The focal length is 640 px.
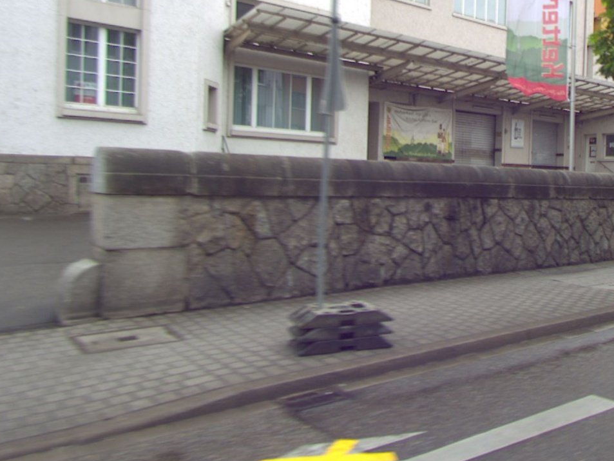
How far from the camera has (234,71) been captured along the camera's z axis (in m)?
19.5

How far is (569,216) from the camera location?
10.1 meters

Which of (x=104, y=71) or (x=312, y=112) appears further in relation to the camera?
(x=312, y=112)

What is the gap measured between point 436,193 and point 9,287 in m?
5.12

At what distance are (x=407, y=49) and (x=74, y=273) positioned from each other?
1532 cm

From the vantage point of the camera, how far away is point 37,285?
7.71 metres

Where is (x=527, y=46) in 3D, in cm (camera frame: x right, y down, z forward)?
(412, -330, 1130)

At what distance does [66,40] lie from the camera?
15.0 m

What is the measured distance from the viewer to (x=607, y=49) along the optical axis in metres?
8.67

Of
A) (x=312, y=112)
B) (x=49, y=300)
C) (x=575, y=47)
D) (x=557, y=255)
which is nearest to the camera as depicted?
(x=49, y=300)

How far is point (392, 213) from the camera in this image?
8.28 metres

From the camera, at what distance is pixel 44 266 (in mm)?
8747

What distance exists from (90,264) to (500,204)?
18.5 feet

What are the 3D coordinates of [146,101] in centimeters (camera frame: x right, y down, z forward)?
(-370, -294, 1580)

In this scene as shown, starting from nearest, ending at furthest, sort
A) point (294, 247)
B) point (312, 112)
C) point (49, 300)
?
point (49, 300) < point (294, 247) < point (312, 112)

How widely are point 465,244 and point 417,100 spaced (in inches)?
639

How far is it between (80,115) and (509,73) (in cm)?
952

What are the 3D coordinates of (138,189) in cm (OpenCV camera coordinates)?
(-161, -40, 663)

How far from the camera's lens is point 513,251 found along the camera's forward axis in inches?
375

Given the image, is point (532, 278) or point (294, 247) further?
point (532, 278)

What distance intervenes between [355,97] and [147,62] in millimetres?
7592

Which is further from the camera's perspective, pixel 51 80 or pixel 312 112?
pixel 312 112

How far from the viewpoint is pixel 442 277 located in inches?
344
